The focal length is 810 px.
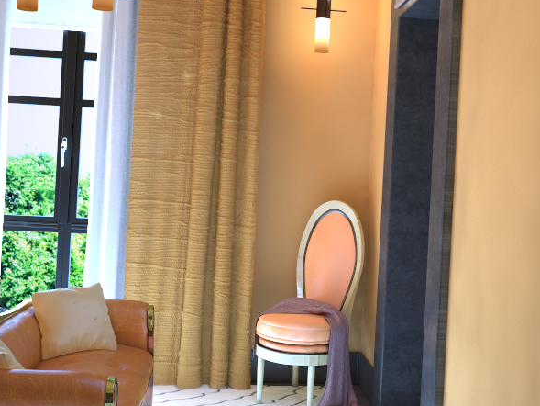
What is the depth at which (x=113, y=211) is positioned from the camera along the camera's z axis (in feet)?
15.9

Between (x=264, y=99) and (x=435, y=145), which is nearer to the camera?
(x=435, y=145)

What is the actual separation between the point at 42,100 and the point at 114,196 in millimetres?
877

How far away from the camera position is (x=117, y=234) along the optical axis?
16.0 ft

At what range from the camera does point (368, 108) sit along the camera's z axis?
5076 millimetres

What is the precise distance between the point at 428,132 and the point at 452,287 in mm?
1309

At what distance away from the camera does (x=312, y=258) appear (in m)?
4.92

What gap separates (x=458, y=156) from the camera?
10.4 ft

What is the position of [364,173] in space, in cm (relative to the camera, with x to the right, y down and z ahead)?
(60, -19, 509)

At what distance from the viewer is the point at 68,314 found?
12.9 feet

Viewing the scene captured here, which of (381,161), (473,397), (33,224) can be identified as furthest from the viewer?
(33,224)

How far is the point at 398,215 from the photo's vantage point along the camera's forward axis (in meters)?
4.30

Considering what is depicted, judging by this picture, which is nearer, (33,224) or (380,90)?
(380,90)

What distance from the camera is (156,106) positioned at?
4.86 metres

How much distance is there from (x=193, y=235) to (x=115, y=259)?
0.49m

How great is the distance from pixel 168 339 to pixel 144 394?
133cm

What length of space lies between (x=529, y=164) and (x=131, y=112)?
303 cm

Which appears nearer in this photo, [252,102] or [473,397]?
[473,397]

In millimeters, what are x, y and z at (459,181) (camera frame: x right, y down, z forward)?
(744, -84, 3146)

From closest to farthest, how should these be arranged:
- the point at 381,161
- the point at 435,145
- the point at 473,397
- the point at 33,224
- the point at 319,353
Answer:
the point at 473,397
the point at 435,145
the point at 319,353
the point at 381,161
the point at 33,224

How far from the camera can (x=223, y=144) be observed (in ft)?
15.9

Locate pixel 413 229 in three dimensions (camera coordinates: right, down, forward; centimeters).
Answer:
(76, 14, 431)

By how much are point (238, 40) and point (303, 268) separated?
1423 mm
